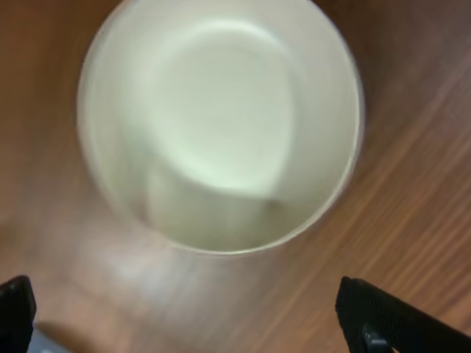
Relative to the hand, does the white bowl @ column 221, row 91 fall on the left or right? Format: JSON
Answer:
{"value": "right"}
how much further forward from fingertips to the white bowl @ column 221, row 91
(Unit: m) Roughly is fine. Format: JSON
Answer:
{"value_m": 0.19}
